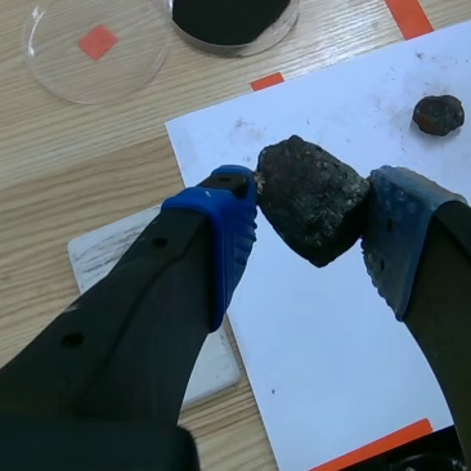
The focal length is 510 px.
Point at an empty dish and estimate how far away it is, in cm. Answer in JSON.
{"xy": [97, 41], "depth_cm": 32.5}
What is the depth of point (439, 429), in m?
0.240
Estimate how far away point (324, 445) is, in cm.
23.9
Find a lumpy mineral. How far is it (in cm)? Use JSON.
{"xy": [308, 192], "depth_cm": 13.9}
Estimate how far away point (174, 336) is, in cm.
10.2
